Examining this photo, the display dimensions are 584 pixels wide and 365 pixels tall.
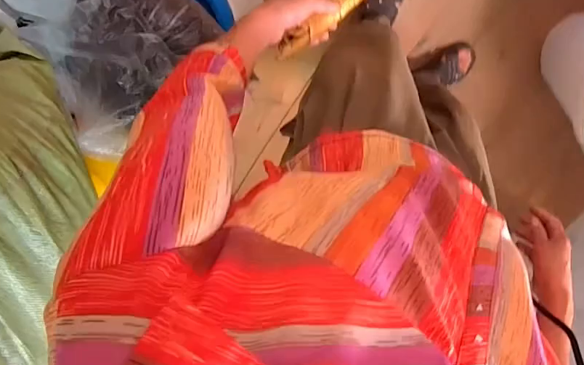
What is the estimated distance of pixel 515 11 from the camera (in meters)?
1.073

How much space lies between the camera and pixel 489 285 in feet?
0.989

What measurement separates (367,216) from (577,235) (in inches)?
57.29

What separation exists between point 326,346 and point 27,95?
59.8 cm

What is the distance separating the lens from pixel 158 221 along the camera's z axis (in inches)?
7.74

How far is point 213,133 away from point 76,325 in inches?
6.68

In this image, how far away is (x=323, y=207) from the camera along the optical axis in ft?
0.871

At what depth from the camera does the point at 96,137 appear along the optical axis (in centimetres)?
71.4

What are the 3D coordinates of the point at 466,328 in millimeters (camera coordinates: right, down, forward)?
(102, 91, 245)

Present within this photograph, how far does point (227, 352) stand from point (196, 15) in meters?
0.736

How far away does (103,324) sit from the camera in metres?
0.147

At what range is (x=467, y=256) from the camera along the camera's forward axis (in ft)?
1.049

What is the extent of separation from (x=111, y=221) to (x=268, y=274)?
76 mm

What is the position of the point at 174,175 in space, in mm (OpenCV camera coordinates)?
(-62, -3, 233)

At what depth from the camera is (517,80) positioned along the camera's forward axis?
1190 mm

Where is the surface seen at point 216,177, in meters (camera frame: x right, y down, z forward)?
(-0.041, -0.002, 0.244)

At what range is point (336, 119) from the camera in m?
0.533
